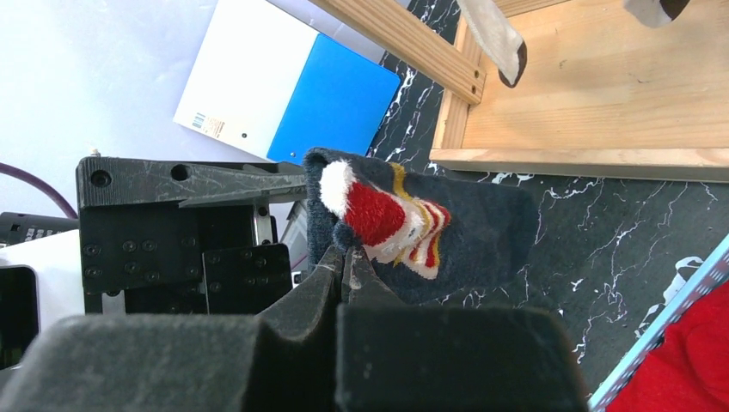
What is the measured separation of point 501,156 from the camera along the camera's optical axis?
1.434 ft

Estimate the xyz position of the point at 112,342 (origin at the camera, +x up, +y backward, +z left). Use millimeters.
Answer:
(-11, -32, 22)

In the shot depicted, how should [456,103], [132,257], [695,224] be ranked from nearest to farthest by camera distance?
[132,257] → [695,224] → [456,103]

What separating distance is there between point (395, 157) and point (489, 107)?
0.179 m

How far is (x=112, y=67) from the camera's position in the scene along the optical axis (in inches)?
21.00

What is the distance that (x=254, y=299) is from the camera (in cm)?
20.6

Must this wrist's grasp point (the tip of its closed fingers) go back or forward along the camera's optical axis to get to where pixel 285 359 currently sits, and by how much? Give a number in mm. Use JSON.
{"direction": "back", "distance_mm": 104}

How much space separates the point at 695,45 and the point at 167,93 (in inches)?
26.51

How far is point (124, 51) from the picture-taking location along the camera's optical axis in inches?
20.86

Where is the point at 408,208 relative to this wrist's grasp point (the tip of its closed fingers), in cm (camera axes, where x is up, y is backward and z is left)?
(1.8, -2.3, -2.8)

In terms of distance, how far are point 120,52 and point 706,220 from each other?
2.392ft

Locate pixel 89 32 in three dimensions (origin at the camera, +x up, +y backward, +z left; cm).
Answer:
(24.3, -50.2, 37.5)

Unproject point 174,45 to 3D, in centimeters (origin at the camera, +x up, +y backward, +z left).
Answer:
(24.9, -55.7, 28.7)

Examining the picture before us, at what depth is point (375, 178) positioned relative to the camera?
6.33 inches

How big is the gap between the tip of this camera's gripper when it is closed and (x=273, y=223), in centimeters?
9.9

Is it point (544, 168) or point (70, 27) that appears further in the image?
point (70, 27)

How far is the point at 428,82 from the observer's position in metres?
0.612

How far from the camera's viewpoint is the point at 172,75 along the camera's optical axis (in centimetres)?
57.5

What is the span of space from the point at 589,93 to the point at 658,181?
12.4 cm

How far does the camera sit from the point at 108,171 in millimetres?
165

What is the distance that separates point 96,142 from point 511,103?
24.29 inches

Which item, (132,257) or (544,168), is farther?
(544,168)

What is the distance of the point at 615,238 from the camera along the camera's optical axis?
38.4 centimetres

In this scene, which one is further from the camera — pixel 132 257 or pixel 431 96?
pixel 431 96

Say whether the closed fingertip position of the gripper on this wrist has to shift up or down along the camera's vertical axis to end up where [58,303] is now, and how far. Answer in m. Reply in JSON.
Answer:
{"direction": "down", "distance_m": 0.025}

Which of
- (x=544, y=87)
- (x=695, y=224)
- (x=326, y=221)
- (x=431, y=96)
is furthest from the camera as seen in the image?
(x=431, y=96)

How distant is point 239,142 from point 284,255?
47.2 centimetres
